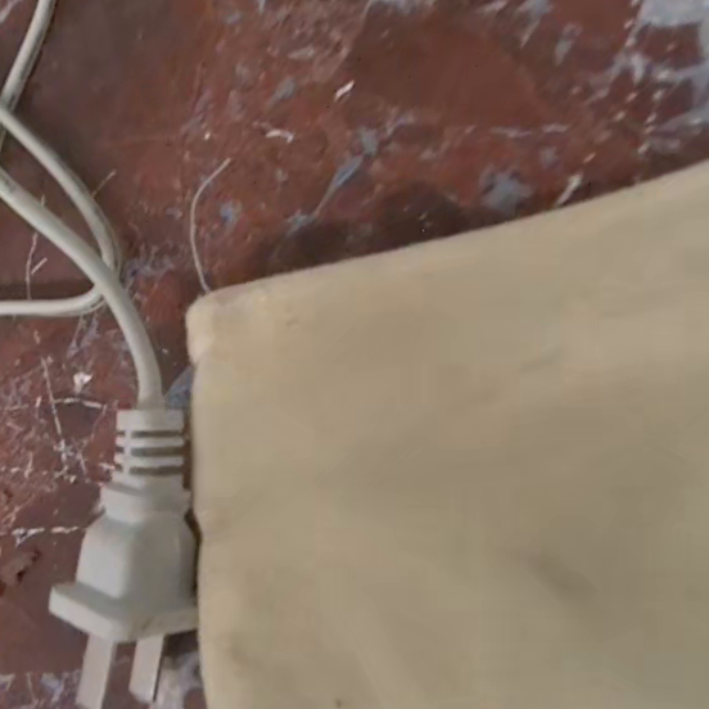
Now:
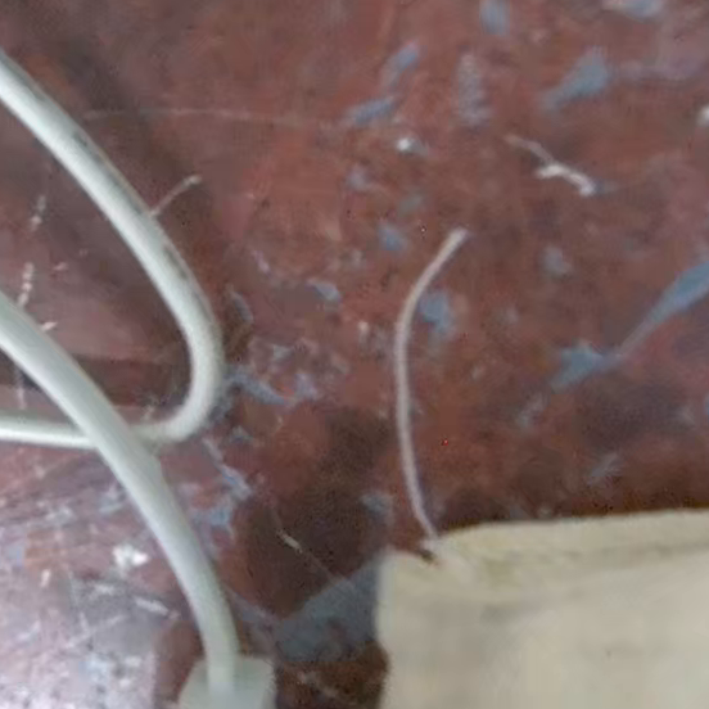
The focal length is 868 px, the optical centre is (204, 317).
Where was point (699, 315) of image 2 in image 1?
[349, 186]
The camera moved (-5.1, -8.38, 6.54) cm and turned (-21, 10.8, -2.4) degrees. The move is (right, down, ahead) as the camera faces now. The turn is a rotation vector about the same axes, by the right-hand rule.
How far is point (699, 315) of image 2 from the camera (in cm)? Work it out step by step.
Same point in image 1: (349, 186)
Lens distortion: small, but non-square pixels can throw off triangulation
Depth ≈ 8.9 cm
